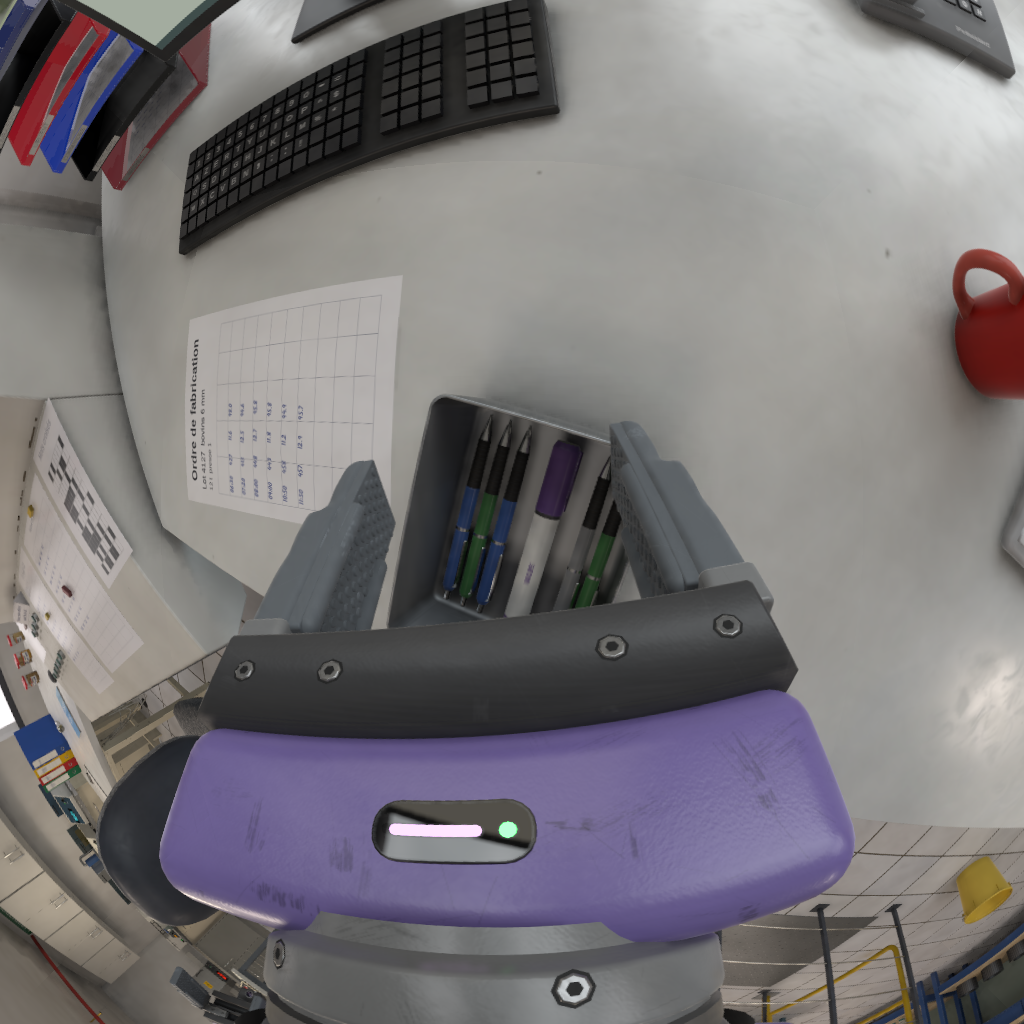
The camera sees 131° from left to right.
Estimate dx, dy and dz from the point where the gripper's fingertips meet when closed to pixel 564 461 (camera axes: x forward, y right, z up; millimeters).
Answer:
(120, 38, 19)

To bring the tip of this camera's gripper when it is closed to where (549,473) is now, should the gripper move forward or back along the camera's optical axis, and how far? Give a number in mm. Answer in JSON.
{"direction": "forward", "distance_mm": 126}

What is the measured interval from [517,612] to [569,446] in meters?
0.119

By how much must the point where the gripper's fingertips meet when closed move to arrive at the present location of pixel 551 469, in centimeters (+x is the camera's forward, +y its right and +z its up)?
(12.5, 3.0, 1.4)

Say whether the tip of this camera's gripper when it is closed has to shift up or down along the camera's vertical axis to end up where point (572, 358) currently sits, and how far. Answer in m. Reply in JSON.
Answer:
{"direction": "up", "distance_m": 0.088}

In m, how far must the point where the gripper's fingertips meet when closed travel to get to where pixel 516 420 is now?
0.153

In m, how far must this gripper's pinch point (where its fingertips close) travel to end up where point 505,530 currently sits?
0.153

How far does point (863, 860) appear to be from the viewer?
0.978m

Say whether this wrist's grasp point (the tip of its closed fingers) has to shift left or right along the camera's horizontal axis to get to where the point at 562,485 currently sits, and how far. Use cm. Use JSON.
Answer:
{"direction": "right", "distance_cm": 3.7}

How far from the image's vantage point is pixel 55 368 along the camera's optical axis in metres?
0.369

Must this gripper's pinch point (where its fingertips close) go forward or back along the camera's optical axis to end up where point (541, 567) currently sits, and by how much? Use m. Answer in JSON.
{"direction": "forward", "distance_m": 0.144}

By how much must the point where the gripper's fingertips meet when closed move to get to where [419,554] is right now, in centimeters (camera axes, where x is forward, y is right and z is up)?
(14.0, -5.6, -4.1)

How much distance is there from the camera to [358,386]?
1.086 feet

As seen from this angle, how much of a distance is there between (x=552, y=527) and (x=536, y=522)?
0.035 feet

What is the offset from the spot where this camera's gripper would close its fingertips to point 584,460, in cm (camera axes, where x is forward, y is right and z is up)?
(13.6, 5.3, 2.1)

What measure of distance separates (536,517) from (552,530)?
0.044 ft

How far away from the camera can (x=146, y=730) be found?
1313mm

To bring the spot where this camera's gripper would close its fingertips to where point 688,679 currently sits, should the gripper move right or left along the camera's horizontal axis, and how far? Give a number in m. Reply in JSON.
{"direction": "right", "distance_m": 0.029}

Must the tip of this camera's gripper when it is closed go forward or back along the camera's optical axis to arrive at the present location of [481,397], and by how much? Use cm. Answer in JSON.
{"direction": "forward", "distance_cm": 15.1}

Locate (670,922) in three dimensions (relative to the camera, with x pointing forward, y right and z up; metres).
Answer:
(0.030, 0.016, -0.041)
